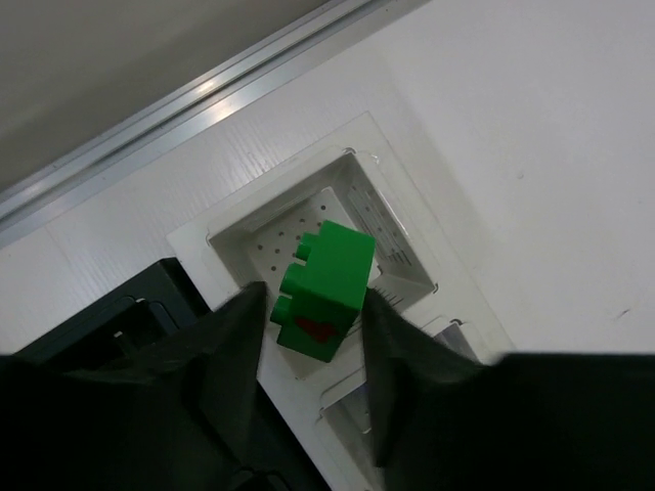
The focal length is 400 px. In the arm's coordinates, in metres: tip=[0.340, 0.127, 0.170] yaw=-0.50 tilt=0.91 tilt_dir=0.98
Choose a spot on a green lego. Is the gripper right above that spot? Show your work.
Green lego: at (325, 288)
Going straight down, the gripper lands at: (311, 294)
Error right in the picture ≈ 0.003 m
Error up in the picture ≈ 0.003 m
Picture right, in the arm's axes = (cos(yaw), sin(yaw)) = (cos(-0.50), sin(-0.50)) = (0.878, -0.479)
Picture up, in the arm's axes = (-sin(yaw), cos(yaw)) = (0.479, 0.878)
Move = error right × picture right + error up × picture up = 0.003 × (0.878, -0.479) + 0.003 × (0.479, 0.878) = (0.004, 0.001) m
New position = tip + move = (0.340, 0.127) + (0.004, 0.001) = (0.344, 0.128) m
Length of the move = √(0.004² + 0.001²) = 0.004 m
Lined up (within 0.02 m)? 0.004 < 0.02, so yes
